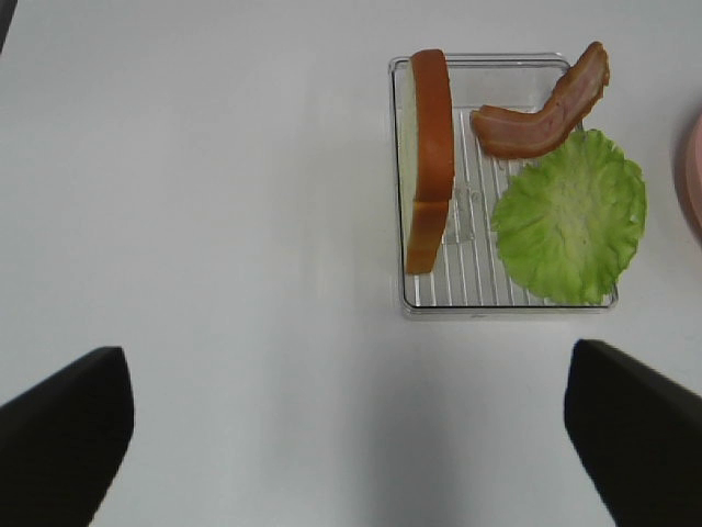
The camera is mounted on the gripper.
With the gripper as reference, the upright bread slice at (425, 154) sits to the right.
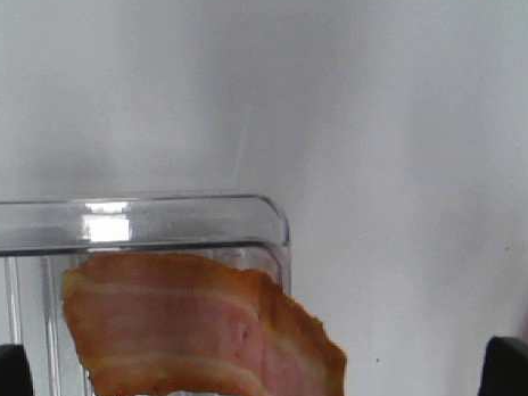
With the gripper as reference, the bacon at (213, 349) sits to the left.
